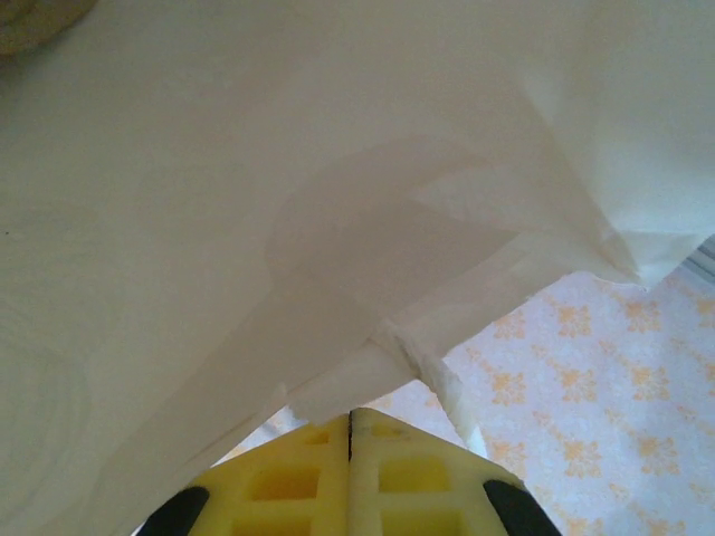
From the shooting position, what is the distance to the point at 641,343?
2.036ft

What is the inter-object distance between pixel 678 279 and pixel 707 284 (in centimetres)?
3.7

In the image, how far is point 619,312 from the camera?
64.1 centimetres

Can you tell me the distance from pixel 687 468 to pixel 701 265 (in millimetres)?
282

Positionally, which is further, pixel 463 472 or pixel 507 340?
pixel 507 340

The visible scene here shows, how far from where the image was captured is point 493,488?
6.0 centimetres

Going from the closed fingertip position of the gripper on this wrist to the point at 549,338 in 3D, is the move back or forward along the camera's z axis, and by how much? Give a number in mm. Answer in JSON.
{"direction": "forward", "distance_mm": 549}

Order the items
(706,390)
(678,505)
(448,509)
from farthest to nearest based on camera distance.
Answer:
(706,390), (678,505), (448,509)

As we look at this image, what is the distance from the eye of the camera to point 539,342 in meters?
0.643

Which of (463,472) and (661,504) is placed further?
(661,504)

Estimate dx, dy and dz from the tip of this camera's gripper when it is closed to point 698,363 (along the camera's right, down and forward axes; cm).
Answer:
(47.7, 9.6, 50.7)

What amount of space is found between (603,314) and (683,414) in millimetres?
159

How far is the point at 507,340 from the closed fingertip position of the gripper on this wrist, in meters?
0.607

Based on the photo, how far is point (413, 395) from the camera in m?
0.641

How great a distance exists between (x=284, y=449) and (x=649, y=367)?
0.692m

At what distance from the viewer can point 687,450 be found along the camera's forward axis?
56.6 cm

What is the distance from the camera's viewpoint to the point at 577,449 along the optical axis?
1.918 ft

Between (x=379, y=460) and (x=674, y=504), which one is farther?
(x=674, y=504)

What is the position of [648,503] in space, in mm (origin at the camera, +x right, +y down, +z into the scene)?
(375, 296, 551)

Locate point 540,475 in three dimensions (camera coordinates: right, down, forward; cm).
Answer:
(25.0, 27.4, 58.0)

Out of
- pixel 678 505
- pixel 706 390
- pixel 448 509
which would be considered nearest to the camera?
pixel 448 509

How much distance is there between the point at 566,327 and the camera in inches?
25.36

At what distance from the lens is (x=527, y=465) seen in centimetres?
58.7

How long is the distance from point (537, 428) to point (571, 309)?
181 mm

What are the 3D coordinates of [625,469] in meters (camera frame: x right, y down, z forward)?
(0.357, 0.262, 0.568)

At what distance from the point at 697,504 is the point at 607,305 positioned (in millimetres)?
265
